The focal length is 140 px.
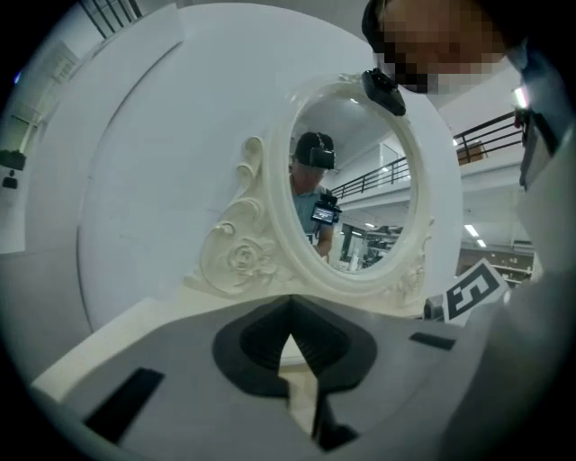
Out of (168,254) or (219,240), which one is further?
(168,254)

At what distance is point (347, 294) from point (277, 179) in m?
0.276

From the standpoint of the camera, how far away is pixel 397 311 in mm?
311

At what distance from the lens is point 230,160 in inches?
10.86

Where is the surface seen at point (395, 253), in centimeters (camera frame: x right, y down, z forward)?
(30.7, 6.9, 32.8)

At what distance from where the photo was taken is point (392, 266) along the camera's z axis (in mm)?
299

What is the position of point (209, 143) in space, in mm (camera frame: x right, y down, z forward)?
(-191, -206, 266)

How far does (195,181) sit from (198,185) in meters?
0.012

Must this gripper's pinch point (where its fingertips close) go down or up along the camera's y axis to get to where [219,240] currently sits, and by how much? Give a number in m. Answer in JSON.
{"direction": "up", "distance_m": 0.033}

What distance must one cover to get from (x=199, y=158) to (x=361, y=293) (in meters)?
0.489

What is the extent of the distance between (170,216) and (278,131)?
30.1 cm

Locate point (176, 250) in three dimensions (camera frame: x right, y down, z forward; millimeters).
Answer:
(-258, 49, 258)

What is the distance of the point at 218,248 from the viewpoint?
0.223 meters

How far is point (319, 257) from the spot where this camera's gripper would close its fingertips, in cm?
15.0

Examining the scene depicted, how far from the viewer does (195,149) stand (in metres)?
0.261

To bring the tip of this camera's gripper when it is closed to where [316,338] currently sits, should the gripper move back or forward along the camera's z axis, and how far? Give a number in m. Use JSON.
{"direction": "back", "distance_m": 0.044}

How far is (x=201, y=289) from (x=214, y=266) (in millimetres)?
58

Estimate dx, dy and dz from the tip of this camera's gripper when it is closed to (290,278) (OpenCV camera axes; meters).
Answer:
(-0.005, 0.042, 0.144)

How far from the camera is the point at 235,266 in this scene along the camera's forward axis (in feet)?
0.710

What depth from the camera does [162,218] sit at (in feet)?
0.823

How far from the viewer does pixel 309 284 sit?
0.850 ft

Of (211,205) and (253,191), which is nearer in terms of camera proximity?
(253,191)

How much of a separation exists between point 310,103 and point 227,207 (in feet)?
1.065

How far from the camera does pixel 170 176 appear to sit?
0.253m

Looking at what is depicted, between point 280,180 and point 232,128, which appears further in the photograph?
point 232,128
